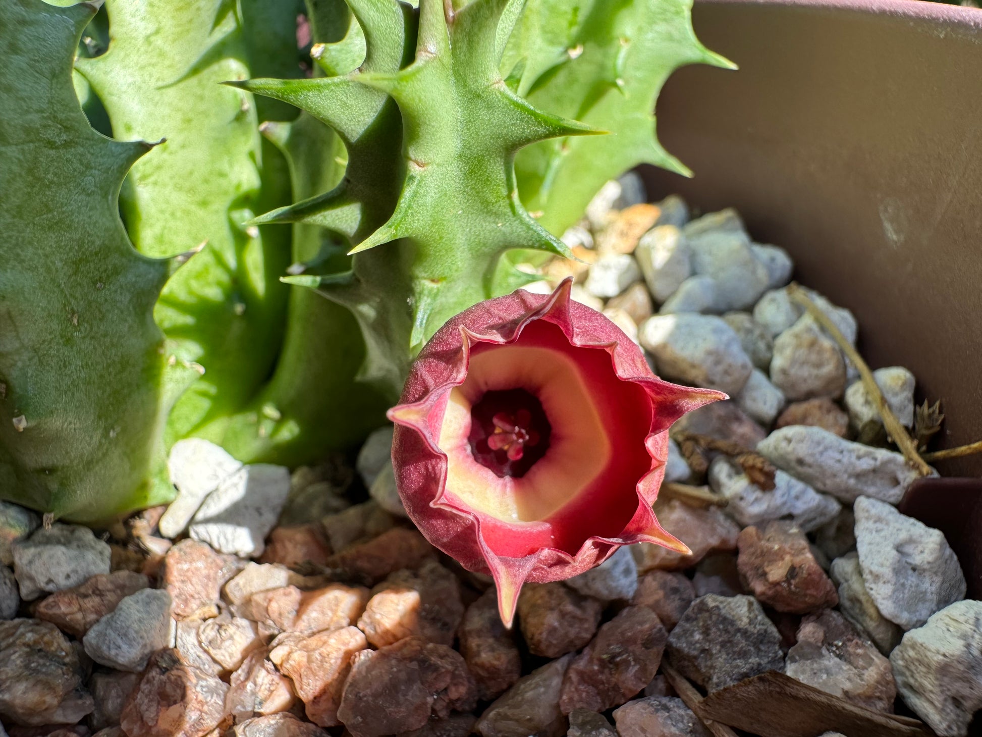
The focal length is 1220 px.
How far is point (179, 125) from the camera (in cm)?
11.4
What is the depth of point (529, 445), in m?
0.106
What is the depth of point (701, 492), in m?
0.118
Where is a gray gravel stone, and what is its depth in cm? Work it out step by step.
Position in the image: (837, 464)
Edge pixels: (759, 442), (910, 483)
Span in pixels = √((910 − 759)² + (483 − 442)²) = 156 px
Physical span ≈ 1.5 cm
Distance = focal length × physical span / span in pixels = 1220 × 1.5 / 156 = 11.7 cm
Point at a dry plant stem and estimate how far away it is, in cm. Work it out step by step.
Position in the image: (866, 381)
Edge pixels: (796, 283), (929, 474)
Span in pixels = √((929 − 796)² + (474 − 283)²) = 233 px
Physical span ≈ 2.4 cm
Distance = focal length × physical span / span in pixels = 1220 × 2.4 / 233 = 12.6 cm
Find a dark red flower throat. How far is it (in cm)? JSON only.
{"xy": [509, 431], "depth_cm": 10.4}
